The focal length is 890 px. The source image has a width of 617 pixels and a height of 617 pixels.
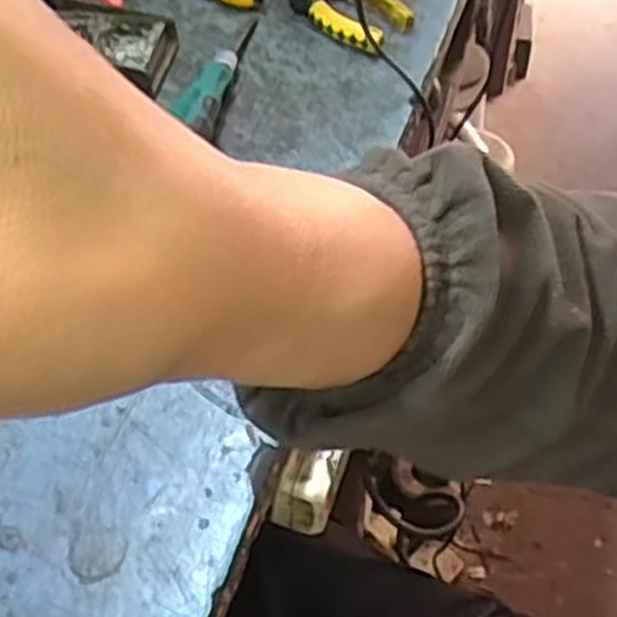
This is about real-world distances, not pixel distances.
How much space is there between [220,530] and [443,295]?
206mm

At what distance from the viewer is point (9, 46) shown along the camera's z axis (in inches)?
6.12

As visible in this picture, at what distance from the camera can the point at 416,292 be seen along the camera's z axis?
0.224 m

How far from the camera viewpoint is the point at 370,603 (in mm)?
673

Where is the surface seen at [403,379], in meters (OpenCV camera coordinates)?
(0.026, 0.019, 0.240)

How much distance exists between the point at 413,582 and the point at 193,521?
0.324 meters

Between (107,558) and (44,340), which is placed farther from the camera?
(107,558)

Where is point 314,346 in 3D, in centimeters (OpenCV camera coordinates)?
(0.1, 0.9, 20.8)

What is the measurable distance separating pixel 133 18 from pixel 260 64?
0.098m

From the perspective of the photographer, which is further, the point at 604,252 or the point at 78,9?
the point at 78,9

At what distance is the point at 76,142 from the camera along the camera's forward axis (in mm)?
160

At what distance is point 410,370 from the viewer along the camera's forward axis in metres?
0.239

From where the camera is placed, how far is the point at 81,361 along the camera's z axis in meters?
0.163

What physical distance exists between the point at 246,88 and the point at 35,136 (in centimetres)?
45.7

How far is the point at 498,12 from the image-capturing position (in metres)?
1.684

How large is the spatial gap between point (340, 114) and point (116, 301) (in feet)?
1.416

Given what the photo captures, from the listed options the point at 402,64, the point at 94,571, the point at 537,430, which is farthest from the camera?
the point at 402,64

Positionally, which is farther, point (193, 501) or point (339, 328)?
point (193, 501)

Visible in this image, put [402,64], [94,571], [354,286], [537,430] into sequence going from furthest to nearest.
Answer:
[402,64] > [94,571] > [537,430] > [354,286]

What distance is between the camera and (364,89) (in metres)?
0.590

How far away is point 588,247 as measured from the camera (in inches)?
11.01

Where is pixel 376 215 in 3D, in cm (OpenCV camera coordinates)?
(1.7, -2.4, 22.5)

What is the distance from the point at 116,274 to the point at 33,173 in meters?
0.023
